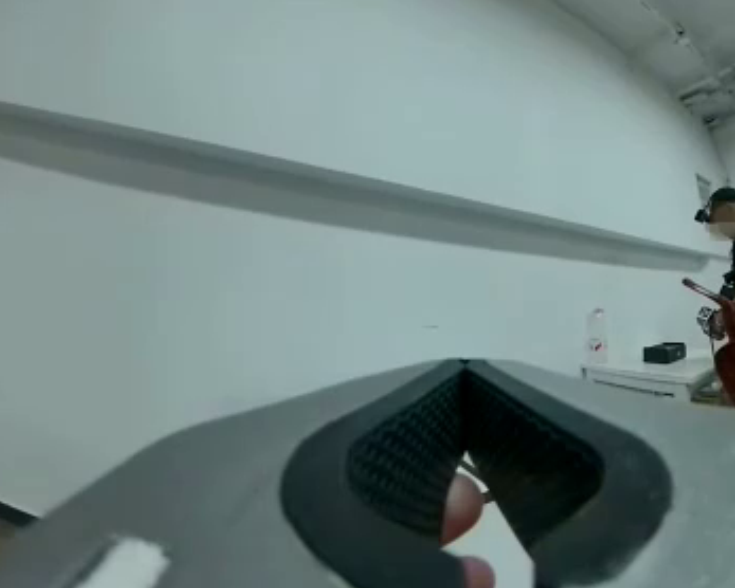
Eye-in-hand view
The spot at pixel (284, 240) or the spot at pixel (498, 311): which one is farther away from the camera? Reply in plain English.

Of the spot at pixel (284, 240) and the spot at pixel (498, 311), the more distant from the viewpoint is the spot at pixel (498, 311).

The spot at pixel (606, 252) or the spot at pixel (481, 187): which one is farther away from the camera? Reply in plain English.

Of the spot at pixel (606, 252) and the spot at pixel (481, 187), the more distant from the viewpoint is the spot at pixel (606, 252).

The spot at pixel (628, 259) or the spot at pixel (369, 37): which one is farther away from the camera? Reply in plain English.

Of the spot at pixel (628, 259) and the spot at pixel (369, 37), the more distant from the viewpoint is the spot at pixel (628, 259).

How far back from the lens is the spot at pixel (369, 170)? Reply in plain English.

The camera sees the spot at pixel (369, 170) at a depth of 1020 mm.

